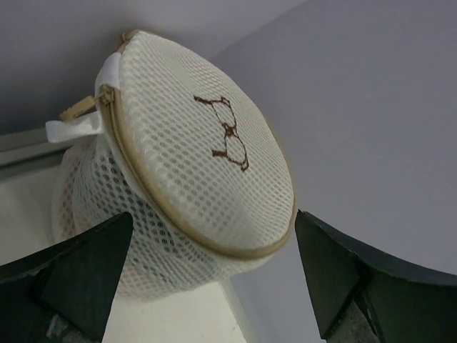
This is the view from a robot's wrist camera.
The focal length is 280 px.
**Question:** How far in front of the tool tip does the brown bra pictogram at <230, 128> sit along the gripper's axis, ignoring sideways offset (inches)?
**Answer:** approx. 3.0 in

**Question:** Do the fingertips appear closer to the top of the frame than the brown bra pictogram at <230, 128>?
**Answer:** no

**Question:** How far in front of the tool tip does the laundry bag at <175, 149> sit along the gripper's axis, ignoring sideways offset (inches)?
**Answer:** approx. 1.1 in

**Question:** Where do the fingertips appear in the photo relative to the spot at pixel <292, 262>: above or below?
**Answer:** above

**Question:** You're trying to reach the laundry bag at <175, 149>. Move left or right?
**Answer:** left

